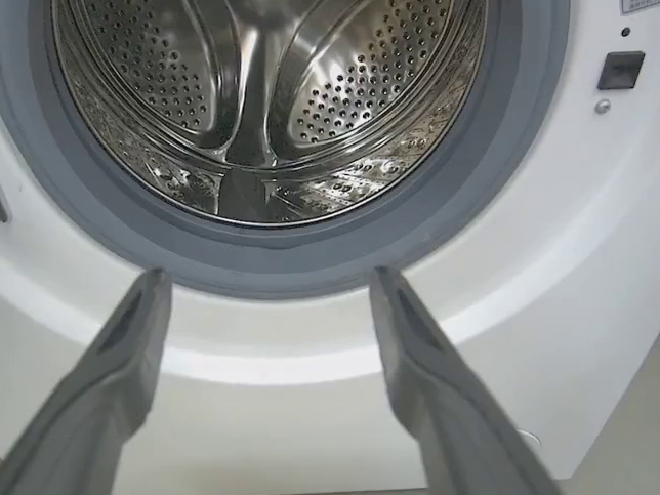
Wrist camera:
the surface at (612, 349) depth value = 44.2 centimetres
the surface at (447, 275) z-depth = 40.3 centimetres
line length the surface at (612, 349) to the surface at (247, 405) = 31.7 centimetres
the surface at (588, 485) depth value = 60.2 centimetres
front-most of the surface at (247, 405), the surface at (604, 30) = The surface at (604, 30)
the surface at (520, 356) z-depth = 43.5 centimetres
